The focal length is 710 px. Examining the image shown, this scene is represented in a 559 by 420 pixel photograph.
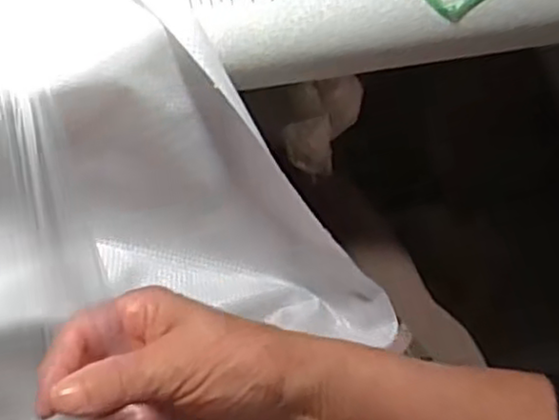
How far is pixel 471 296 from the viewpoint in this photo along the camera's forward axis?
0.87 m

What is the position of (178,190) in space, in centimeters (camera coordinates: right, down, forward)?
(-5.6, -1.1, 38.6)

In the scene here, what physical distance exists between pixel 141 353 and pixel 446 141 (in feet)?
2.05

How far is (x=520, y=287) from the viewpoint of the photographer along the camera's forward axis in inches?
32.78

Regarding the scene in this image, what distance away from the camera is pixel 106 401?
308 mm

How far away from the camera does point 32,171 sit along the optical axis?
1.025ft

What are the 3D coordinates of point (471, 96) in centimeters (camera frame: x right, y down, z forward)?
(21.9, -13.3, 83.2)

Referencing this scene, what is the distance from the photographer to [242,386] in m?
0.31

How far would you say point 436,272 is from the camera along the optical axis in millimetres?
896

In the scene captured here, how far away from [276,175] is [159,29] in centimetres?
9.4

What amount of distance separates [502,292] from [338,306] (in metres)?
0.48

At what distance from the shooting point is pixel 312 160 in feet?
1.73

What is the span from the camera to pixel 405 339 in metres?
0.49

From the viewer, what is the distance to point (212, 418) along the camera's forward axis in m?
0.33

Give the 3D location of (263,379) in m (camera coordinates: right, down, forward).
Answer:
(-0.008, 0.072, 0.317)
